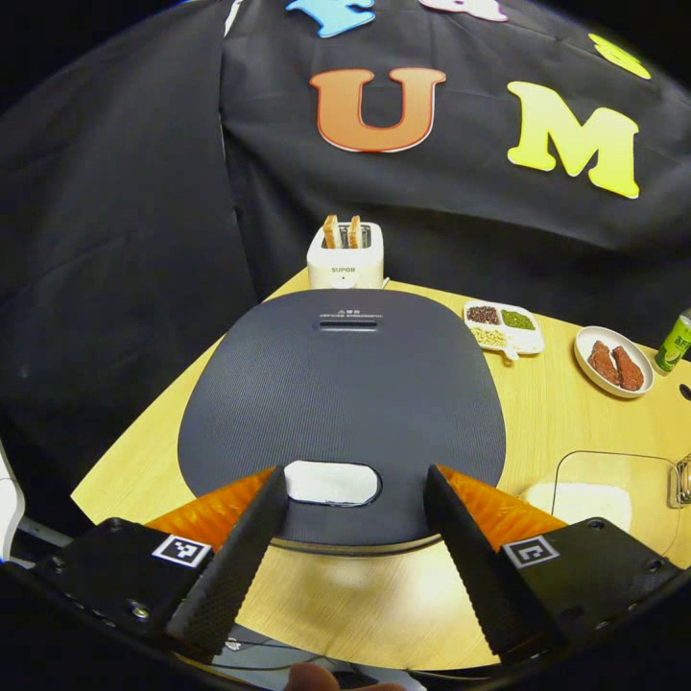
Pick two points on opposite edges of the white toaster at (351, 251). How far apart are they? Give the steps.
True size ~ 11.0 cm
Endpoints: (307, 253), (383, 251)
Size in the image = sqrt((383 - 307)**2 + (253 - 251)**2) = 76 px
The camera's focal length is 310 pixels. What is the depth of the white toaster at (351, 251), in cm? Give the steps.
Depth = focal length * true size / size in the image = 310 * 11.0 / 76 = 44.9 cm
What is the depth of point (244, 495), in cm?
11.3
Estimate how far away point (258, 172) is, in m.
0.643
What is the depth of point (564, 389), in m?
0.386
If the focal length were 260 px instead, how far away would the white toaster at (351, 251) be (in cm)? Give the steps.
Depth = focal length * true size / size in the image = 260 * 11.0 / 76 = 37.6 cm
